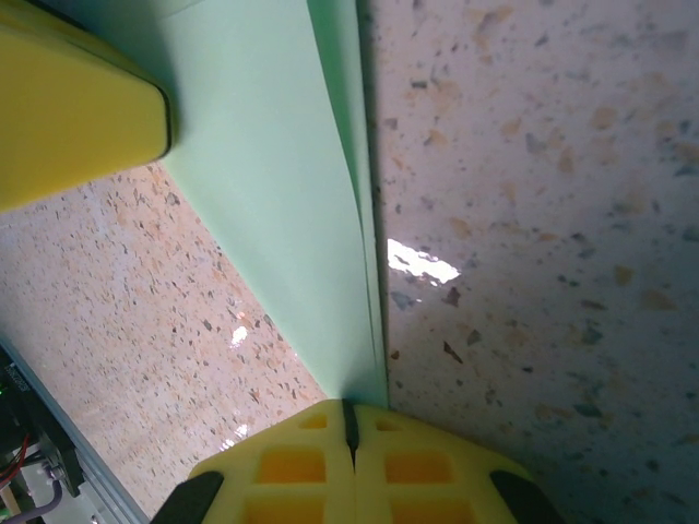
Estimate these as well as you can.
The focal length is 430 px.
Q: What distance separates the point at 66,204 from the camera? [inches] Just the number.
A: 6.5
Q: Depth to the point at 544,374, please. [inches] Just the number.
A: 2.4
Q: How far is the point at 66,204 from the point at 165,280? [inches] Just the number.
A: 2.8
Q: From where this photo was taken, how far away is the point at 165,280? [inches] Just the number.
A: 5.2
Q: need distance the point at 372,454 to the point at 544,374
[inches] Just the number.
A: 1.1
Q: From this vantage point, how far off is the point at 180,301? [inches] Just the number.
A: 5.1
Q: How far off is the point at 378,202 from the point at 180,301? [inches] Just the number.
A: 3.3
